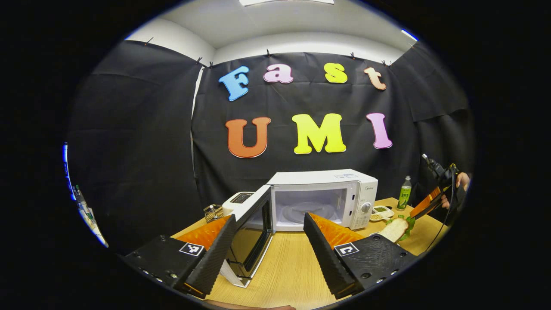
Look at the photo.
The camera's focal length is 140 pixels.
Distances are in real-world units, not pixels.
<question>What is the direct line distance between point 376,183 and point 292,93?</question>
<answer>about 31.2 inches</answer>
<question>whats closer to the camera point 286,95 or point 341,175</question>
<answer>point 341,175</answer>
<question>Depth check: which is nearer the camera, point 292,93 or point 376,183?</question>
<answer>point 376,183</answer>
